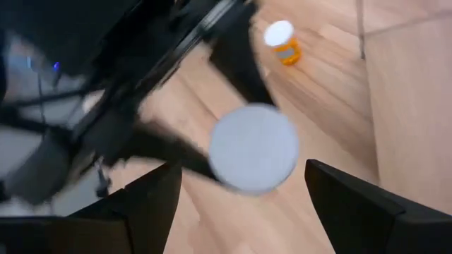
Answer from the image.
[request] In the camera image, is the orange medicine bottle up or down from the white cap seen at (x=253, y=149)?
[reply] up
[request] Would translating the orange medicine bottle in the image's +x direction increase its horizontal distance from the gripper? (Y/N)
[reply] Y
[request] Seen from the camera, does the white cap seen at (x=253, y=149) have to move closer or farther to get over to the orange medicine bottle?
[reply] farther
